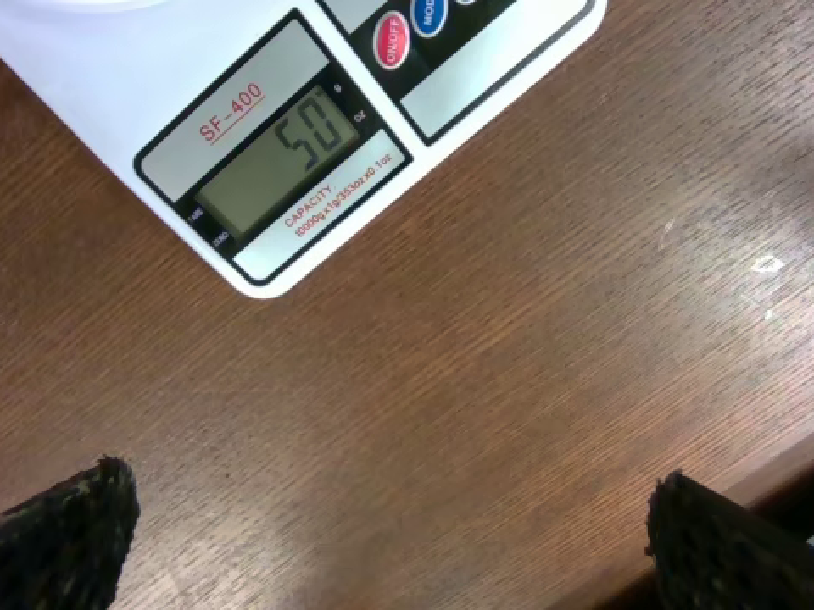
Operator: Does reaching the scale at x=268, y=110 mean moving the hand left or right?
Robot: left
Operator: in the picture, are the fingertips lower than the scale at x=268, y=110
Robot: yes
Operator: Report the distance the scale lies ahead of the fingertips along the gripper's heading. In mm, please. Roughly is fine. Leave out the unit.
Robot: 104
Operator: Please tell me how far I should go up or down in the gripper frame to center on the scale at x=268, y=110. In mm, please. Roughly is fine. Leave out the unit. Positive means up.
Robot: 52
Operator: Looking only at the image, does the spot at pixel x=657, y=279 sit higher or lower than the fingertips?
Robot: higher
